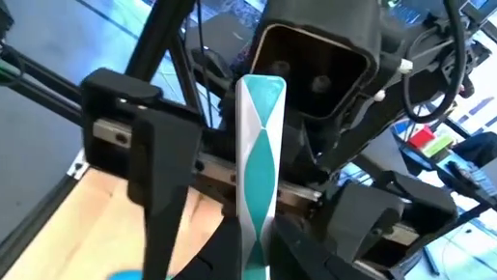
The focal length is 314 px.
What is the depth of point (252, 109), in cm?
10.1
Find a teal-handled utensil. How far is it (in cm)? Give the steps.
Location: (257, 174)
Endpoints: (236, 209), (274, 212)
Span in the image = sqrt((274 - 236)^2 + (212 - 209)^2) = 38 px
Real span ≈ 1.3 cm
Distance = focal length * real span / span in the image = 314 * 1.3 / 38 = 10.7 cm
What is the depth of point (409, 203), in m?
0.147
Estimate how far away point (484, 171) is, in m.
2.592
